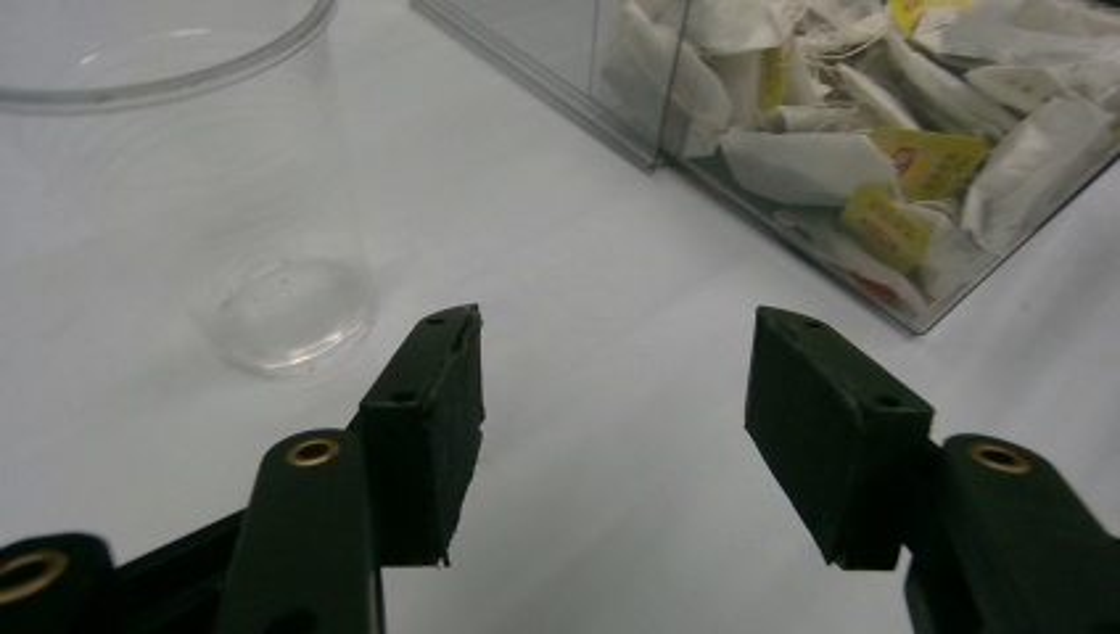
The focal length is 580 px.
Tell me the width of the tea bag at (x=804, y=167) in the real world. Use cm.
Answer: 2.3 centimeters
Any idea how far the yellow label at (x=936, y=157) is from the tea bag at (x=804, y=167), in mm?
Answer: 36 millimeters
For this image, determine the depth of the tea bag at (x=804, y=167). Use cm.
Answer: 18.5 centimeters
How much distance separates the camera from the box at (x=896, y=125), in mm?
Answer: 167 millimeters
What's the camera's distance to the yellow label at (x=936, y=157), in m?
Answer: 0.162 meters
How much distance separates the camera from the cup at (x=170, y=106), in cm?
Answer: 9.7 centimeters
